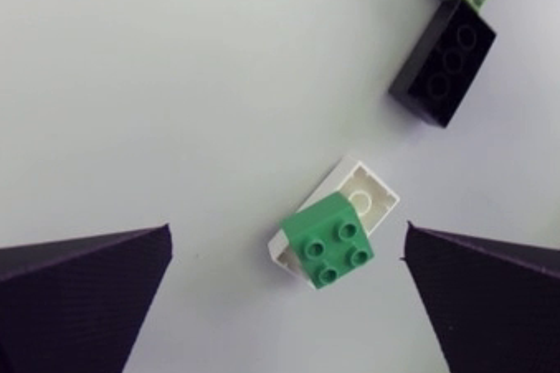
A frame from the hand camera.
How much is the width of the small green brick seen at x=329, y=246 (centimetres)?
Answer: 3.0
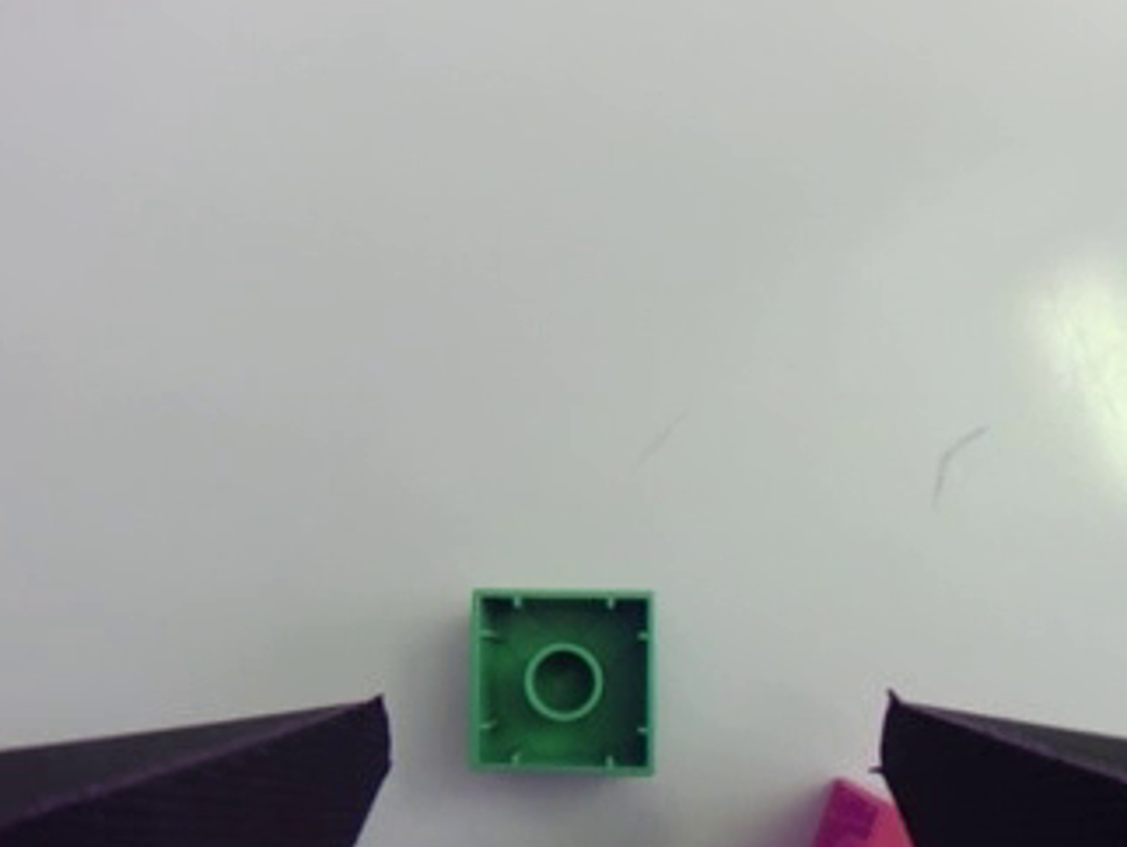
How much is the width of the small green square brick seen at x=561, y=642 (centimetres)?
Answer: 3.1
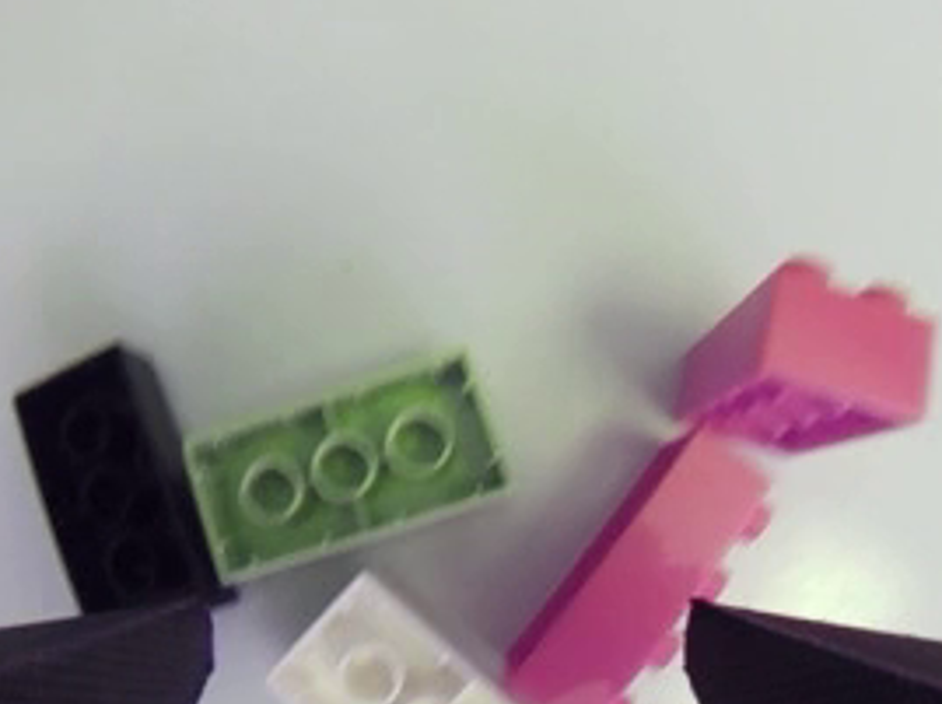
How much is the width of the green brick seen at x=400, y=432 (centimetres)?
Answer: 3.0
